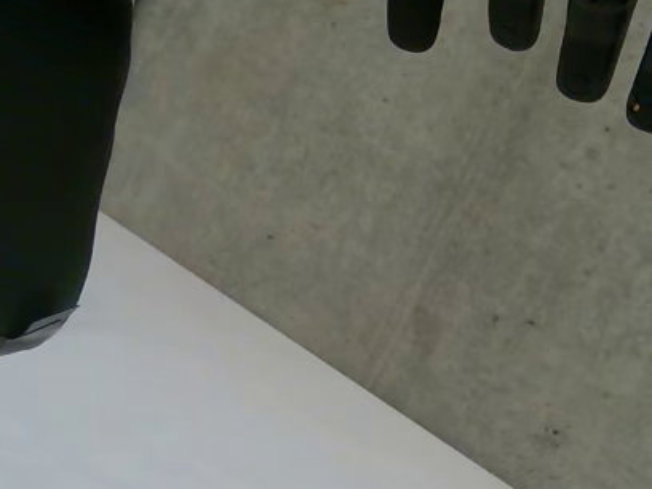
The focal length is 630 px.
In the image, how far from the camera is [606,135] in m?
0.621

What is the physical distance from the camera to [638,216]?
603 mm

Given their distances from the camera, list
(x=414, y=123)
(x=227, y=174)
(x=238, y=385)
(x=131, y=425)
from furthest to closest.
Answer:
1. (x=227, y=174)
2. (x=414, y=123)
3. (x=238, y=385)
4. (x=131, y=425)

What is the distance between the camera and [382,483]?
1.796ft

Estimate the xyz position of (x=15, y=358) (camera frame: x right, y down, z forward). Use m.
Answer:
(-0.241, 0.090, 0.512)

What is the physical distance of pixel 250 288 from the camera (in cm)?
84.2

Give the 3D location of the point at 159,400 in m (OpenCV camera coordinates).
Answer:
(-0.138, 0.130, 0.535)

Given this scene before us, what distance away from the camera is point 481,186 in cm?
68.7

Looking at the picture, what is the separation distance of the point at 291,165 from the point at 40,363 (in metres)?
0.400

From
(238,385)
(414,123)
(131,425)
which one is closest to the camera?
(131,425)

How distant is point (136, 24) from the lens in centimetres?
96.3

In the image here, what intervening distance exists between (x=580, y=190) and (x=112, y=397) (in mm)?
482

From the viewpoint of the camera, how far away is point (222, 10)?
2.890ft

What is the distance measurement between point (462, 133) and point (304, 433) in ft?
1.203

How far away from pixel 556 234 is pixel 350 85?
30.9 centimetres

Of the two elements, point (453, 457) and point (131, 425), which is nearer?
point (131, 425)

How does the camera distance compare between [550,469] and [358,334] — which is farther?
[358,334]

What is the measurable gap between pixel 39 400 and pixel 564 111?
0.550 meters

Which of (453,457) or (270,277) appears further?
(270,277)

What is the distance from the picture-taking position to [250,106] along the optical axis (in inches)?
33.54

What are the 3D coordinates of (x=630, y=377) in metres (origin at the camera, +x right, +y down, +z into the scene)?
(0.306, 0.134, 0.599)

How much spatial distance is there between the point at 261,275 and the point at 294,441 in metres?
0.312

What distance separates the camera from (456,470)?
0.635 metres
